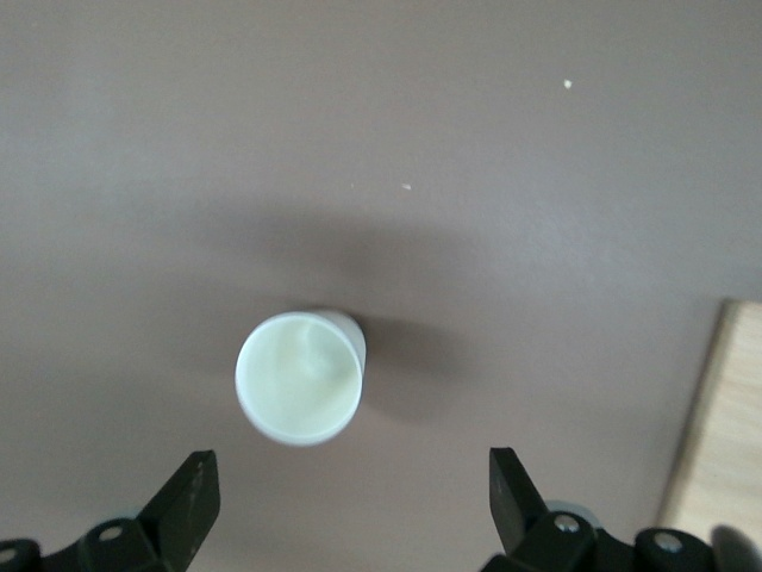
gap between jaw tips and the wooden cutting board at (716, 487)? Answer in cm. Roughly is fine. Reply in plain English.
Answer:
Around 28 cm, I'd say.
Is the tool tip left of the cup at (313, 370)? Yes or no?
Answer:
no
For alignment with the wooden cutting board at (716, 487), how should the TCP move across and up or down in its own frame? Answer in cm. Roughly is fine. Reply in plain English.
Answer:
The gripper should go 23 cm right and 9 cm down.
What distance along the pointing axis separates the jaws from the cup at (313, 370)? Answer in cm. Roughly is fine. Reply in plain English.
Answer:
17 cm in the pointing direction.
